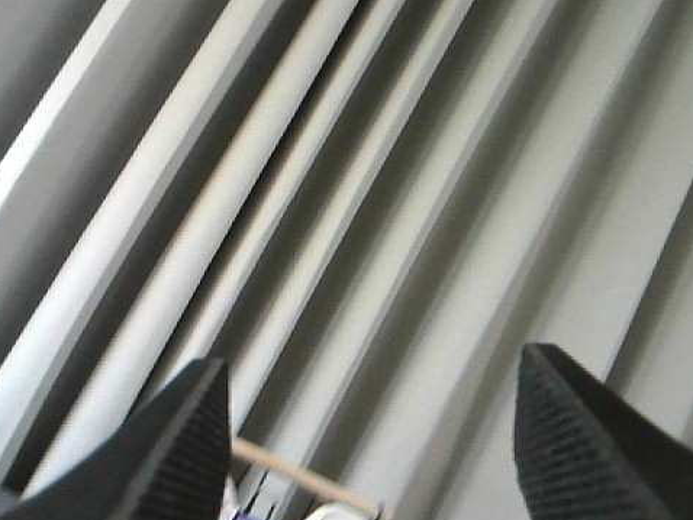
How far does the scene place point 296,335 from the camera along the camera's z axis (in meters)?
0.854

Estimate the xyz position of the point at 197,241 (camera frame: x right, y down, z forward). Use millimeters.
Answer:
(-162, -21, 786)

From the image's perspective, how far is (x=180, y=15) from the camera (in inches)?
32.02

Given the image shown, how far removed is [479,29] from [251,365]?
49.1cm

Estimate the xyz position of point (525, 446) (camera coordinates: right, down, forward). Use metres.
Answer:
(0.029, 0.030, 0.114)

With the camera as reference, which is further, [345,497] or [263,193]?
[263,193]

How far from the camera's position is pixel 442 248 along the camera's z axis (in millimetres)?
879

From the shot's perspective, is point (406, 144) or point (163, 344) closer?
point (163, 344)

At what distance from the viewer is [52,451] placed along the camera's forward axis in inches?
31.13

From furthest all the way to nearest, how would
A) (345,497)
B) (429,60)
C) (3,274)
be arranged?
1. (429,60)
2. (3,274)
3. (345,497)

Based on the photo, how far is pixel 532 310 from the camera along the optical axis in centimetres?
88.8

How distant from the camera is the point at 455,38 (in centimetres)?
87.0

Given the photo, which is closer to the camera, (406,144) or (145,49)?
(145,49)

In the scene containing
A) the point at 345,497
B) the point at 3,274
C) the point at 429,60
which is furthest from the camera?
the point at 429,60

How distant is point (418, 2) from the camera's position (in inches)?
33.77

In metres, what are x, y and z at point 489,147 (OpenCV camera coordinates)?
(0.179, -0.141, 0.875)

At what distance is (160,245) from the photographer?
829 millimetres

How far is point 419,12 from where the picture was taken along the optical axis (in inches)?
33.70

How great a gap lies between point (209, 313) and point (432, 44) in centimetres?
40.2

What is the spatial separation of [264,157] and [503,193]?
0.960 feet

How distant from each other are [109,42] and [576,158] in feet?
1.801

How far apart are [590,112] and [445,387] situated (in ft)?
1.245

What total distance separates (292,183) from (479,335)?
0.923ft
